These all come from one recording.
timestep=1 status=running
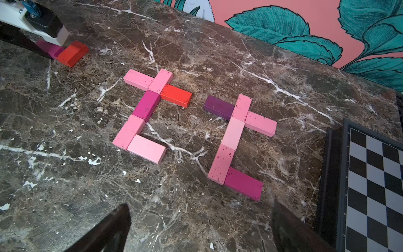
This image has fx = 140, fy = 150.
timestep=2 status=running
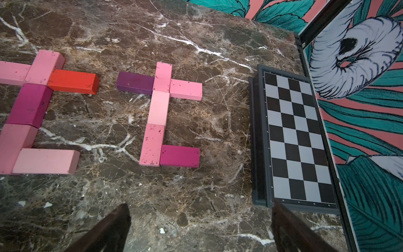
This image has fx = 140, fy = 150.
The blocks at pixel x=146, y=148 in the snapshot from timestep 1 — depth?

Around 24.8 centimeters

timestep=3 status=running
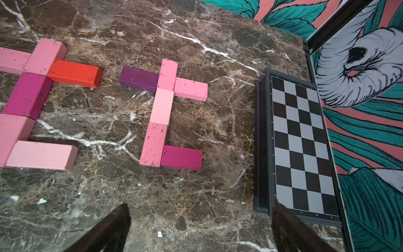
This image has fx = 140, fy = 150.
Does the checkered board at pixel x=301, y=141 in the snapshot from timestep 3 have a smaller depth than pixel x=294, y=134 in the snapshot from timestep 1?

Yes

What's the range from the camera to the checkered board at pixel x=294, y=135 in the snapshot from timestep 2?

Around 25.3 centimeters

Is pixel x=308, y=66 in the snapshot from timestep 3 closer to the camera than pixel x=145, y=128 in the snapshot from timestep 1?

No

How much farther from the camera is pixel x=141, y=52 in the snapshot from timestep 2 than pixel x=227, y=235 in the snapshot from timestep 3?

7.5 centimeters

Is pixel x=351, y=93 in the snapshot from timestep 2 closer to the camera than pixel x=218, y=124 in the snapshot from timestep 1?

No

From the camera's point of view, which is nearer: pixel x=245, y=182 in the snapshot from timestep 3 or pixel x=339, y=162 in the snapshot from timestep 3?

Pixel x=245, y=182 in the snapshot from timestep 3

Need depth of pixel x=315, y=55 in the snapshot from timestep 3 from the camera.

Around 46.4 centimeters

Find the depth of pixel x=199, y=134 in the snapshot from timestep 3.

Around 24.8 centimeters

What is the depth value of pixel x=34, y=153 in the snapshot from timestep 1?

Around 24.4 centimeters

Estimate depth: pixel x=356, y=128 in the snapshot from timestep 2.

Around 32.4 centimeters

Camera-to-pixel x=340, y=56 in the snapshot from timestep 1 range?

Around 39.0 centimeters

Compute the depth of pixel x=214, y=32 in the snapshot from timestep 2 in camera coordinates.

Around 35.0 centimeters

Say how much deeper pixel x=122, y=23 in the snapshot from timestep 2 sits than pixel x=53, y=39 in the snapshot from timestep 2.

Around 4.4 centimeters

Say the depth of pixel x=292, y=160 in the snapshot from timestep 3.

Around 23.3 centimeters

